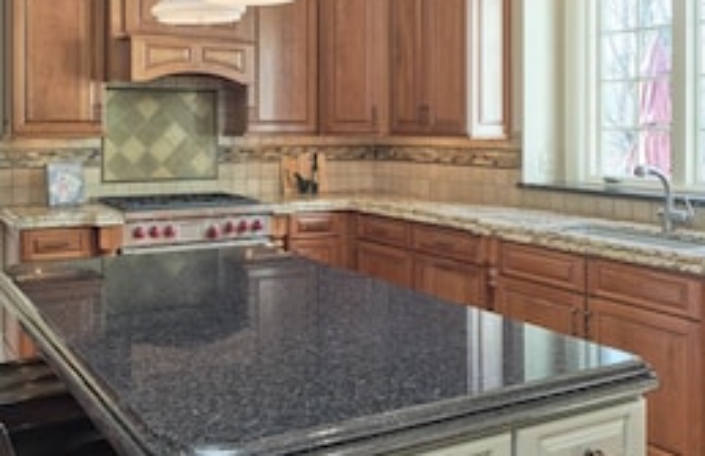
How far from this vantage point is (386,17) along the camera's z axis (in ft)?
16.8

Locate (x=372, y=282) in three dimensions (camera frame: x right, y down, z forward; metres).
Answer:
(0.05, 0.15, 2.55)

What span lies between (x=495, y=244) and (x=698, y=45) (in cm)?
132

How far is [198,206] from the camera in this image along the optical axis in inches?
179

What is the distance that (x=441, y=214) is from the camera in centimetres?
445

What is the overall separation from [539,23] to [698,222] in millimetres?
1441

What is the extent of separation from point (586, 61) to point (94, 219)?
265 centimetres

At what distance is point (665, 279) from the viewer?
323 centimetres

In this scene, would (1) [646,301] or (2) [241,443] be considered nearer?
(2) [241,443]

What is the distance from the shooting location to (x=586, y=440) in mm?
1693

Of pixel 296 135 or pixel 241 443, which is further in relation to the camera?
pixel 296 135

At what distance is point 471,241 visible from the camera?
4243 millimetres

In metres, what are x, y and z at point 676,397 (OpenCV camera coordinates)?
(1.13, 0.59, 3.26)

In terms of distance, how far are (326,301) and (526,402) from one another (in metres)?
0.82

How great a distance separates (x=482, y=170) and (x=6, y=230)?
257 cm

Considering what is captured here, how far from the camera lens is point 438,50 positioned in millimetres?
4810

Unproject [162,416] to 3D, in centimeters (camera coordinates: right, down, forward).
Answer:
(-30, 30, 140)

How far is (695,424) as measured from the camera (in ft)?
10.5

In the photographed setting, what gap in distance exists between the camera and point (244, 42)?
4859mm

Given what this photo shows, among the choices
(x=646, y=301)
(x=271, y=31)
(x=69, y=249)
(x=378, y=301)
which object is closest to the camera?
(x=378, y=301)

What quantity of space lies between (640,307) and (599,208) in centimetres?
108

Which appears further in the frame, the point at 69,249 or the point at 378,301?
the point at 69,249

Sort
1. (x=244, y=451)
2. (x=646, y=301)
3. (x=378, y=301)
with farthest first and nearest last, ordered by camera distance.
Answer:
(x=646, y=301)
(x=378, y=301)
(x=244, y=451)
